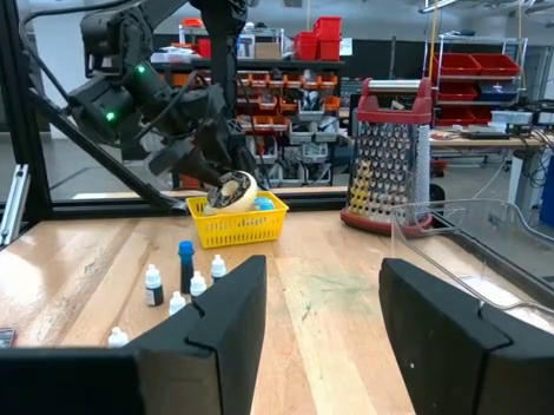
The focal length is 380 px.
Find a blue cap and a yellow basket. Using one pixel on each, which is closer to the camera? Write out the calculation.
Blue cap: at (184, 245), depth ≈ 45.7 cm
Yellow basket: at (252, 226), depth ≈ 60.7 cm
Comparison: 45.7 < 60.7
Closer: blue cap
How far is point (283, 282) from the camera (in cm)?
49.8
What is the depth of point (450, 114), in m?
3.301
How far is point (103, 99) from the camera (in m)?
0.476
